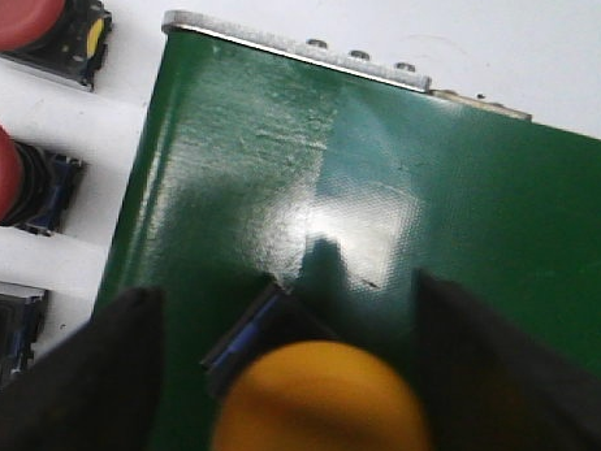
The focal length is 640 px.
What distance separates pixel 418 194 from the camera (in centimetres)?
18.8

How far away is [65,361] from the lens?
9.1cm

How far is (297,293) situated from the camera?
18.5cm

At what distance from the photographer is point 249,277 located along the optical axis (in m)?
0.184

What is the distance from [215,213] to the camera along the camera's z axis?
18.3 centimetres

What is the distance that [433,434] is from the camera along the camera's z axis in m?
0.121

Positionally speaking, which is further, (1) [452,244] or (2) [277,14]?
(2) [277,14]

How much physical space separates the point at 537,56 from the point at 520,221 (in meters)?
0.105

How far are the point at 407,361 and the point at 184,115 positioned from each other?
9.6cm

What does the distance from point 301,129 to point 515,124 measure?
64mm

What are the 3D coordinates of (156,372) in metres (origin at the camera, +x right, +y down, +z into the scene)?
(-0.026, 0.026, 0.117)

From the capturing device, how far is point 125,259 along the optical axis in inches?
7.16

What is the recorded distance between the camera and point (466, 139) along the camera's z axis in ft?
0.618

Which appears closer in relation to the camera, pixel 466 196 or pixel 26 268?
pixel 466 196

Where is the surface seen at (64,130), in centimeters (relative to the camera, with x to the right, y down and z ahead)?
(-9.1, -3.7, 24.4)

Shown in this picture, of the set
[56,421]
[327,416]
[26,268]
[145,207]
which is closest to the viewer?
[56,421]

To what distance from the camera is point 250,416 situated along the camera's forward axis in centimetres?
11.4

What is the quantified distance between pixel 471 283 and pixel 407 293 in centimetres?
1.9

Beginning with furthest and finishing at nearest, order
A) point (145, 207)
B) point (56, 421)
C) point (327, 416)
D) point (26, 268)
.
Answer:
point (26, 268) → point (145, 207) → point (327, 416) → point (56, 421)

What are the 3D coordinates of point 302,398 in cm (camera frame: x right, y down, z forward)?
(0.0, 3.0, 11.3)

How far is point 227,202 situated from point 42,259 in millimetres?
101

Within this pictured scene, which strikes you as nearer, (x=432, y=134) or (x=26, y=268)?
(x=432, y=134)
